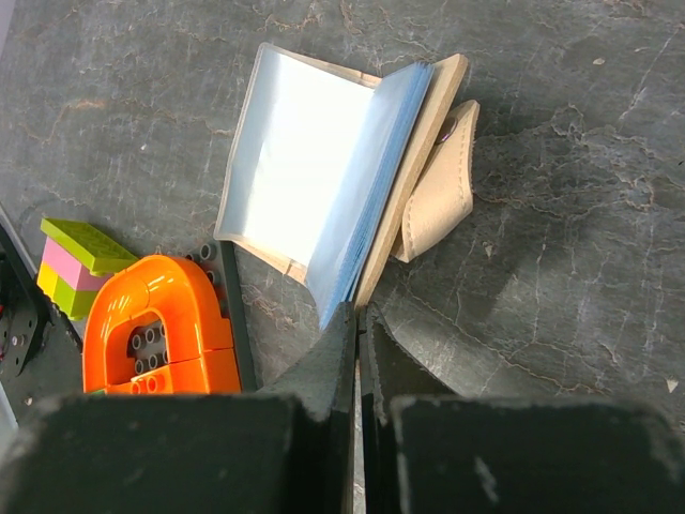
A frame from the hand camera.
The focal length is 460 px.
A straight line from the surface at (273, 149) to the surface at (600, 354) would be 7 in long.
The surface at (428, 243) and the surface at (273, 149) differ in depth, and the closer of them is the surface at (428, 243).
The surface at (125, 261) lies at roughly 12 in from the camera.
Along the optical axis, the surface at (267, 97) is offset behind the surface at (600, 354) by 4 in.
The range from the camera to the surface at (655, 94) is 6 in.
The 3D distance between the surface at (267, 97) and the surface at (443, 217) comes to 6 in.
A straight line from the surface at (428, 243) to the surface at (655, 94) would be 4 in long.
